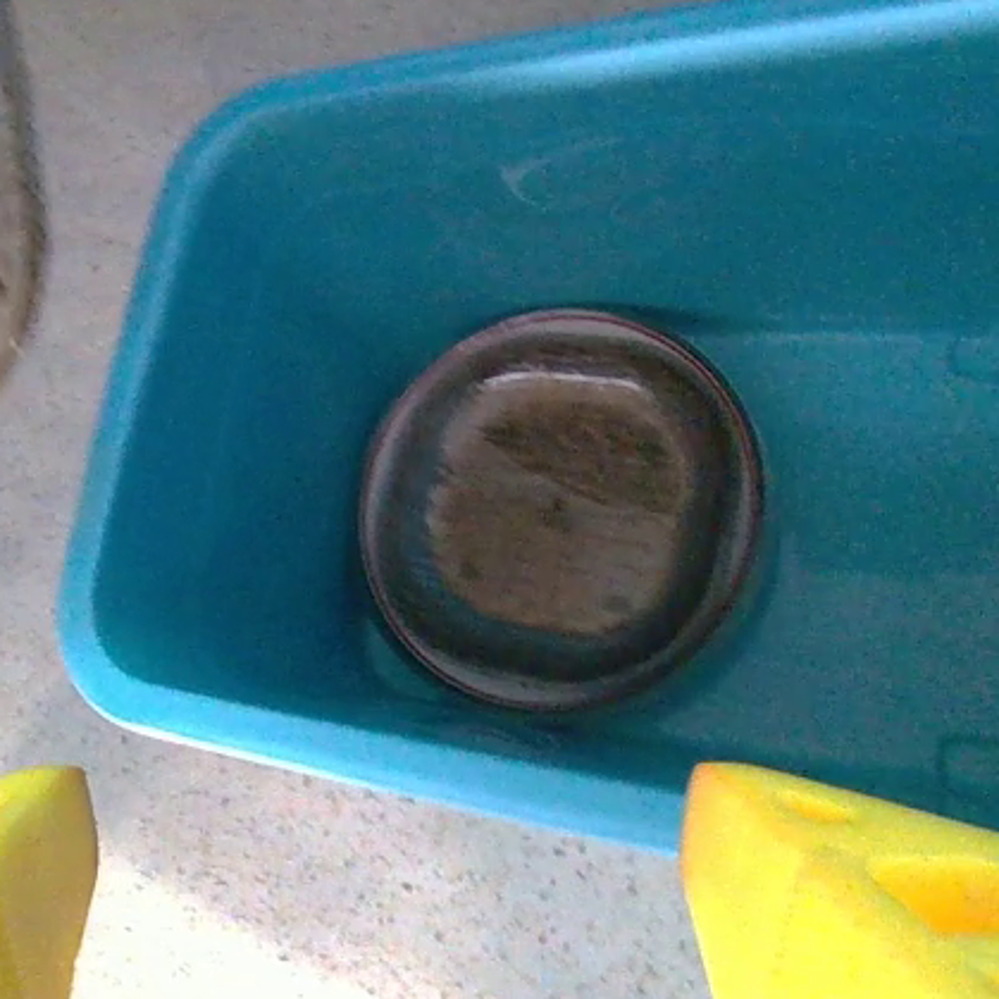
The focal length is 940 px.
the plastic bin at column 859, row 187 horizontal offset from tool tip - Right by 15.7 cm
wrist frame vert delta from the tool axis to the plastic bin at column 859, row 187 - Up by 2.0 cm
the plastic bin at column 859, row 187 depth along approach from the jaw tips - 24.6 cm
